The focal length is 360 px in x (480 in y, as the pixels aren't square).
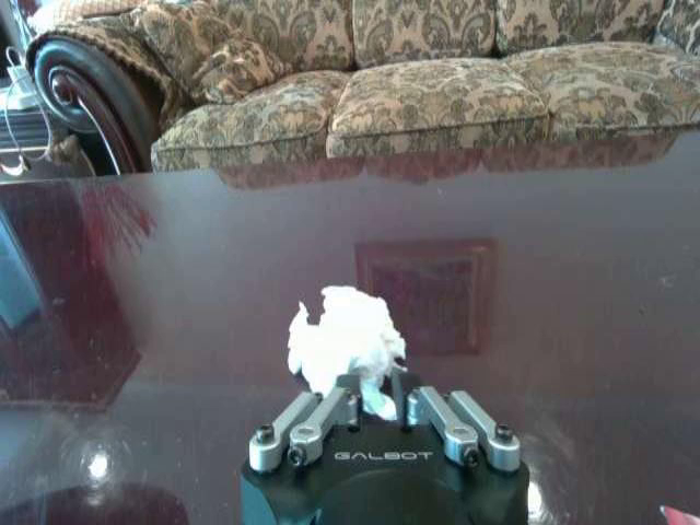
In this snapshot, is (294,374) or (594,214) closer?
(294,374)

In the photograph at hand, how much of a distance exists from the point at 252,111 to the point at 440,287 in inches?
33.13

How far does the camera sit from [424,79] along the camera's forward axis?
104.9cm

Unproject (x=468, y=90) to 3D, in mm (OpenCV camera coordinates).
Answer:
(301, -349, 931)

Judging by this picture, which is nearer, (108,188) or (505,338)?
(505,338)

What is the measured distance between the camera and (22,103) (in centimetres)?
113.9

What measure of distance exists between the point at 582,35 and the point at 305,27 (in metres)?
1.01

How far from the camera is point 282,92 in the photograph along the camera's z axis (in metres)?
1.10

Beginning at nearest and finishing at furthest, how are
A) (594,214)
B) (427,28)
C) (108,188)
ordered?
(594,214), (108,188), (427,28)

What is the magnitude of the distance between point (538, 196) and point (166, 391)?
444 millimetres

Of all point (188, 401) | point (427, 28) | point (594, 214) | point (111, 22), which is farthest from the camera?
point (427, 28)

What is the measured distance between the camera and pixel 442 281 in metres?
0.35

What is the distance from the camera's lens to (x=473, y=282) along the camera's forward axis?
34.7 cm

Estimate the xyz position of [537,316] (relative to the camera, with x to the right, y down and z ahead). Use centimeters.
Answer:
(15.9, 3.2, 30.7)

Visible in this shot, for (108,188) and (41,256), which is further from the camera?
(108,188)

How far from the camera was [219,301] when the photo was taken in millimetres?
367

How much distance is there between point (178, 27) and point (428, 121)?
0.82 m

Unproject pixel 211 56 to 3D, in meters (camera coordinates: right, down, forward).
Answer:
(-0.458, -0.512, 1.145)

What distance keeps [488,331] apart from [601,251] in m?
0.16

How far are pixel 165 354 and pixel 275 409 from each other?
0.12m

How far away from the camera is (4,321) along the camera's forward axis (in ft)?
1.25

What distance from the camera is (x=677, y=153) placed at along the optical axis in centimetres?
48.9

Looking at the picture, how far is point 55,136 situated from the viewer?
1105 millimetres
